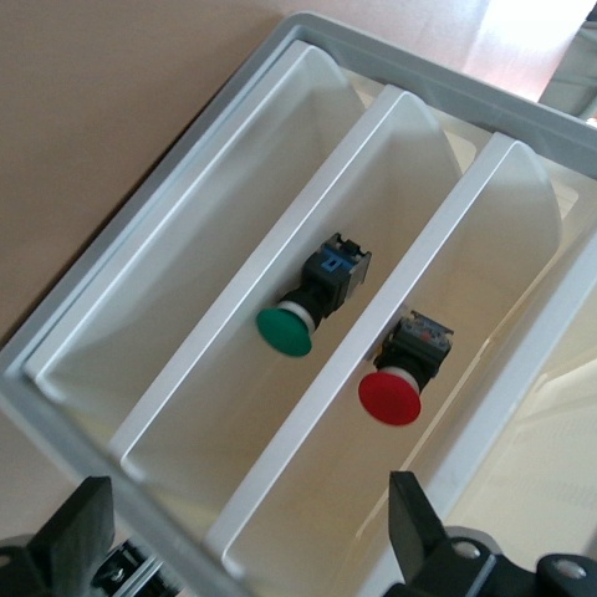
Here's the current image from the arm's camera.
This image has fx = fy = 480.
Q: From the gripper's fingertips, is the green-capped button at (284, 330) at most 30 cm away in a straight line?
A: yes
Q: Keeping the red-capped button at (392, 401) where it is, which way must the green-capped button at (284, 330) be moved to reach it, right or left?
A: right
